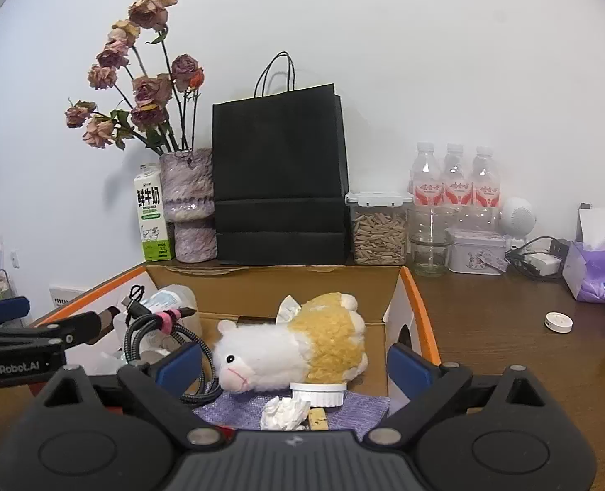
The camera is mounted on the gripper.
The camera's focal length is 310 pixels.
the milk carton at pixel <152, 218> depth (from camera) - 65.8 cm.
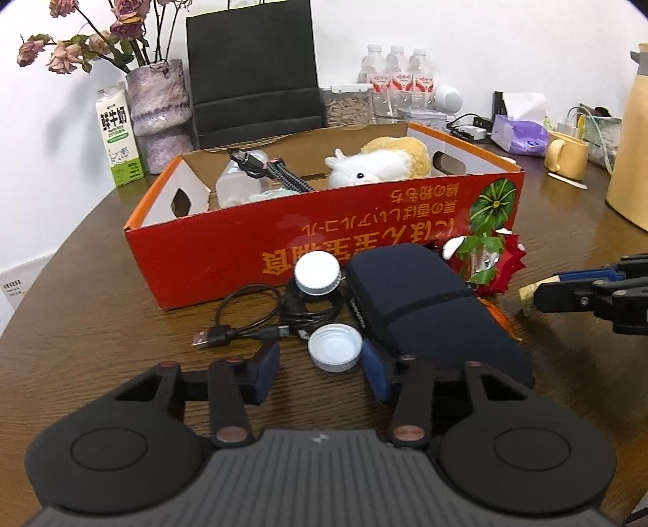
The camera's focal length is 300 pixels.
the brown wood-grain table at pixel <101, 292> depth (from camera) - 24.0 cm.
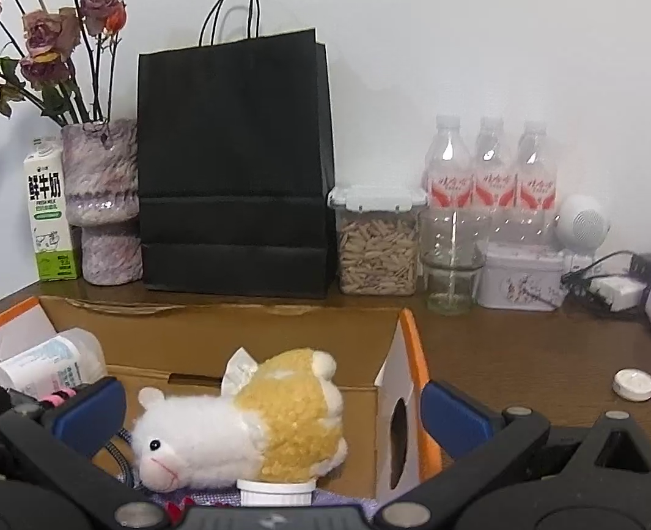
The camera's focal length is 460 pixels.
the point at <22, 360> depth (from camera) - 25.3 cm.
